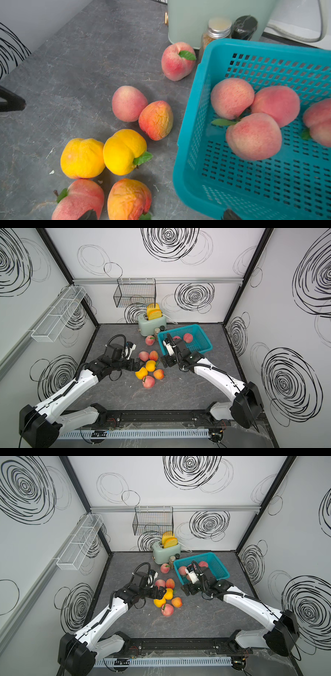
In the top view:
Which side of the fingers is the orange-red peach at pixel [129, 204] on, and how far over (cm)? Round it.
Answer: 5 left
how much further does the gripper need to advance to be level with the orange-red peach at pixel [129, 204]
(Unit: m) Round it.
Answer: 0.07
